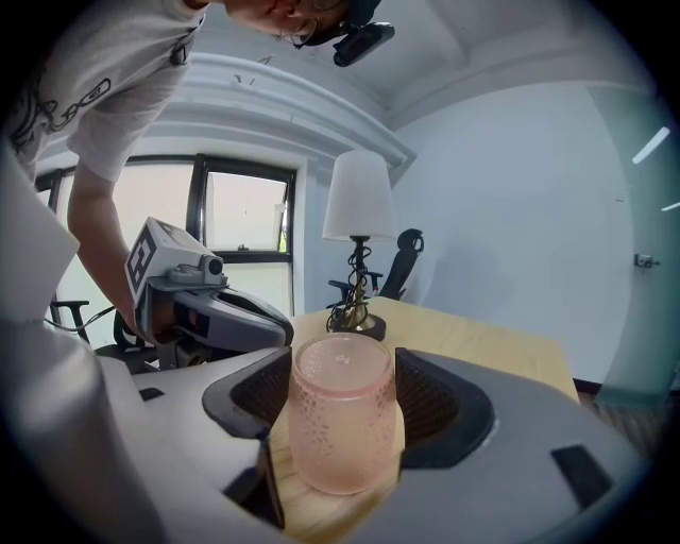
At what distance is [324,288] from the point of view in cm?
151.8

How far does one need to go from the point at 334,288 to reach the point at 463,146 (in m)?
1.838

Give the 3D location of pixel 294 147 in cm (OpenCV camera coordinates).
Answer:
(-41.1, -111.1, 119.7)

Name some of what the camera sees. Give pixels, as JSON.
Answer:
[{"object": "cup", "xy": [342, 414]}]

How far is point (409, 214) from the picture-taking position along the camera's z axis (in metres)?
1.569

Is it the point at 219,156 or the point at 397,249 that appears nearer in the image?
the point at 219,156

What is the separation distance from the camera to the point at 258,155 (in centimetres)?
114.2

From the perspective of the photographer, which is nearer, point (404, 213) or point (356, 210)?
point (356, 210)

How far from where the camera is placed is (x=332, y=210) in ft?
0.958

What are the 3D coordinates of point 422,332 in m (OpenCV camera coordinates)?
(0.197, 0.147, 0.351)

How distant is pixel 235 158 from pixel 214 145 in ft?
0.833

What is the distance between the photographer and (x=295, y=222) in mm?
1451

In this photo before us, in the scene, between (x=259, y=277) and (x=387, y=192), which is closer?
(x=387, y=192)

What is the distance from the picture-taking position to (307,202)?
1308 mm

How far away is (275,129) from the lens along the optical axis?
1.050 meters

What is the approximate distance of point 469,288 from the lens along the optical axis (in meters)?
1.127

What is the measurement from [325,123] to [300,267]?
4.154 feet

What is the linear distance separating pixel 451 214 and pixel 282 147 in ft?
5.199
